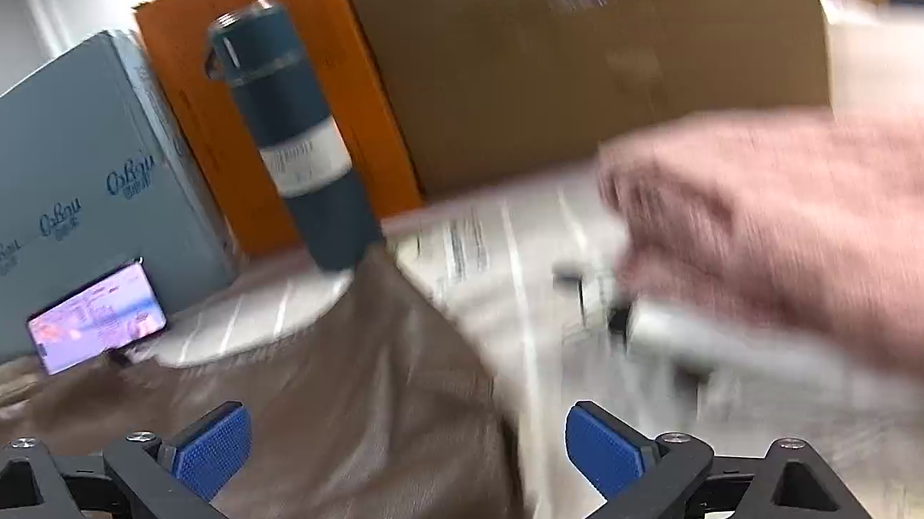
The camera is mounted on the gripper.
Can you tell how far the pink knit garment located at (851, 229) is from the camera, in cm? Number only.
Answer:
14
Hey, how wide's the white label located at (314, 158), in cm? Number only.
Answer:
6
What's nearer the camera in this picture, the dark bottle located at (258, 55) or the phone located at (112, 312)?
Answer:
dark bottle
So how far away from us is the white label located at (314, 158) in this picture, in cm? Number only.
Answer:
38
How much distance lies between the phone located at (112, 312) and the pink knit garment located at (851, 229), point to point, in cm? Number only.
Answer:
53
